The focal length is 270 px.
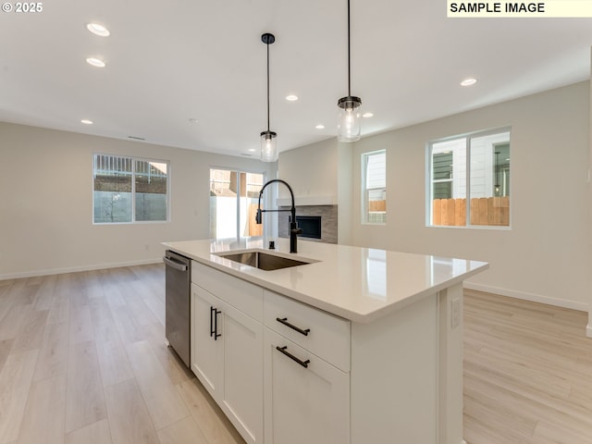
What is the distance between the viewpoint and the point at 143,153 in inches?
233

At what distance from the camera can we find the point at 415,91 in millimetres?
3330

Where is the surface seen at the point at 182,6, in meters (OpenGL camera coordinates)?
(-0.82, 1.57, -1.95)

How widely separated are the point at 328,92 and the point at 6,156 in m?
5.49

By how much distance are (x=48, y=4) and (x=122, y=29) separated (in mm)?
446

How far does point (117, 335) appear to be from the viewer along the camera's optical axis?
2.59 metres

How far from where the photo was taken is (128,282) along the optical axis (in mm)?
4410

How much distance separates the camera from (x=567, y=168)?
3.19 meters

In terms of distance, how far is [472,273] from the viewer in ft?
4.27

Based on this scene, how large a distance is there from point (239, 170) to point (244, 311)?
6617 mm

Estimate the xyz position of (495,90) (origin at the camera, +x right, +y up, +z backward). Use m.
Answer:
(2.44, 1.61, -3.29)

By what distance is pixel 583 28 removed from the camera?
2.18 meters

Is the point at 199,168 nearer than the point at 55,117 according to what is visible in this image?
No

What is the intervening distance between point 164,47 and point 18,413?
2881 mm

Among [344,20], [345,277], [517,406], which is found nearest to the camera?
[345,277]

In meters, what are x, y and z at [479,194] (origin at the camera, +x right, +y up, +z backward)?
(2.75, 0.41, -4.03)

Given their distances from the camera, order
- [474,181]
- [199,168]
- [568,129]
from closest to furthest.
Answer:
[568,129] → [474,181] → [199,168]

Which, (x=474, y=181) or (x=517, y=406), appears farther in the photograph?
(x=474, y=181)

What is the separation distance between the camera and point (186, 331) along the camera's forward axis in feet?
6.38

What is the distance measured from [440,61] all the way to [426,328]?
2.71 metres

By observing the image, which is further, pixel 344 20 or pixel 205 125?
pixel 205 125

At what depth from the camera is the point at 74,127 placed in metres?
4.85

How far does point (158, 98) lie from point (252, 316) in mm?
3514
